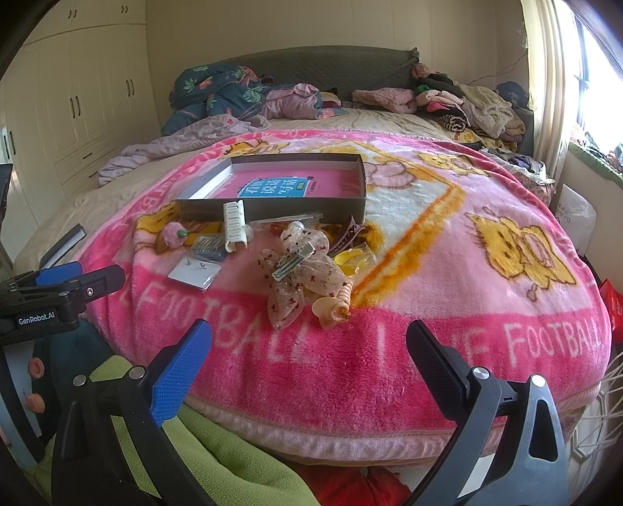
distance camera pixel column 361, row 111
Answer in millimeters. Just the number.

1432

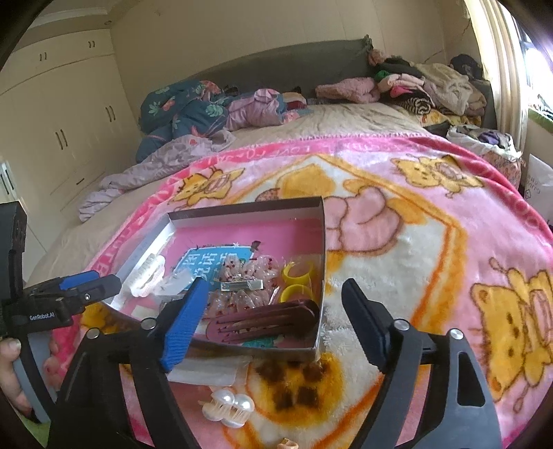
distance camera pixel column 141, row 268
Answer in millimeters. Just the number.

264

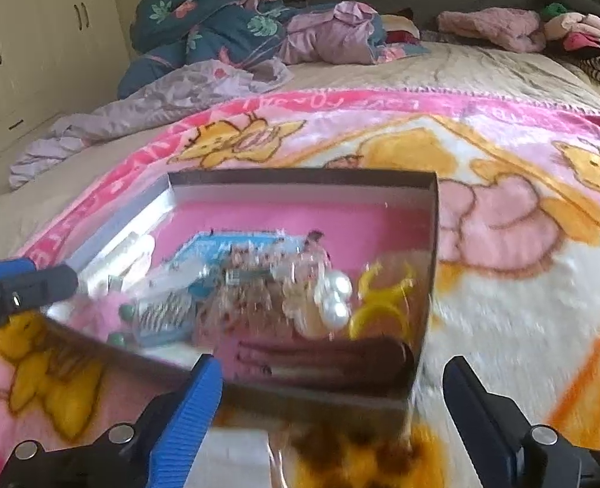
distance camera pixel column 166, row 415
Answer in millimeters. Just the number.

80

